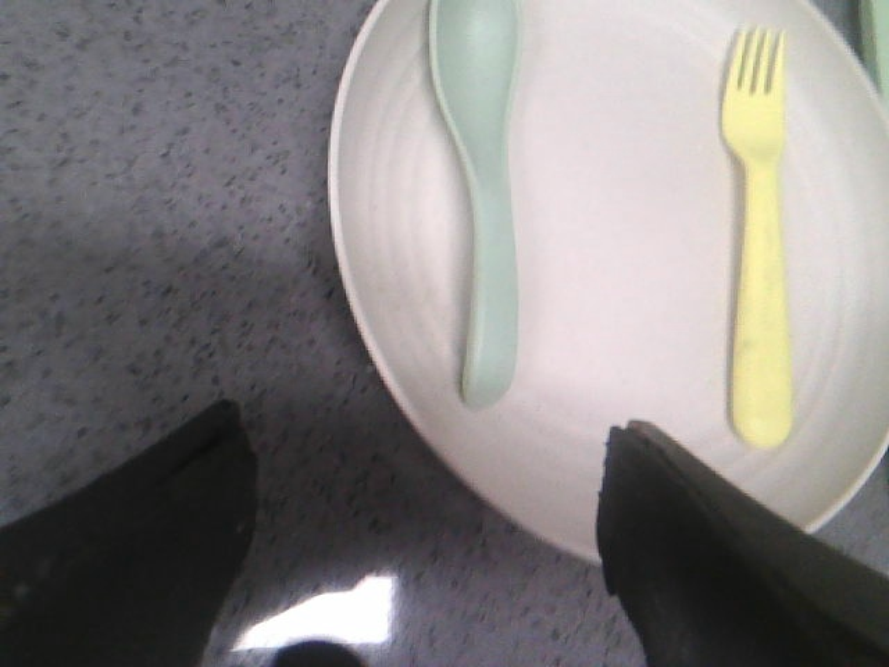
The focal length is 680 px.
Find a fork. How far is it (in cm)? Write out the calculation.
Pixel: (754, 84)
Endpoints: (753, 29), (761, 446)
Size in the image = √((761 − 753)² + (446 − 29)²) = 417 px
Physical size ≈ 17.1 cm
Distance = focal length × physical size ÷ size in the image = 680 × 17.1 ÷ 417 = 27.9 cm
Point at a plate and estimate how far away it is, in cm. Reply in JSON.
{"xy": [628, 179], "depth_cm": 26.2}
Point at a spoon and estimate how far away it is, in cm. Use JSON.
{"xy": [474, 34], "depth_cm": 23.0}
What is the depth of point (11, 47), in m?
0.206
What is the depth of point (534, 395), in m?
0.230
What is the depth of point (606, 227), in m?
0.254
